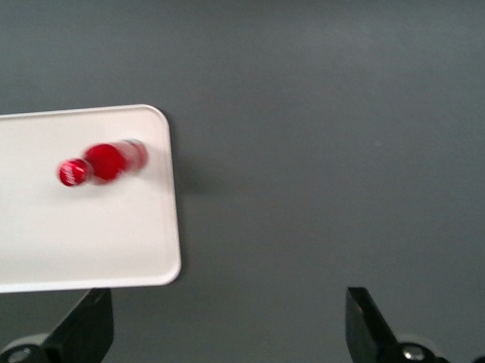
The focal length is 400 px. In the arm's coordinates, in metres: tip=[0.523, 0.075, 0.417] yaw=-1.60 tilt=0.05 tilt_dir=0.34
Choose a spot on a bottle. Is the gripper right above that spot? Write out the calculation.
Bottle: pixel (104, 162)
Where the gripper would land: (251, 172)
Offset right in the image: about -0.163 m
Offset up in the image: about 0.028 m
Image right, in the arm's axes = (cos(yaw), sin(yaw)) = (cos(-1.60), sin(-1.60)) = (-0.029, -1.000)
Image up, in the arm's axes = (-sin(yaw), cos(yaw)) = (1.000, -0.029)
Move = offset right * image right + offset up * image up = -0.163 * (-0.029, -1.000) + 0.028 * (1.000, -0.029) = (0.033, 0.162) m
Goal = tip + move = (0.523, 0.075) + (0.033, 0.162) = (0.556, 0.237) m
Distance to move = sqrt(0.033^2 + 0.162^2) = 0.165 m
Lined up (within 0.02 m)? 0.165 >= 0.02, so no
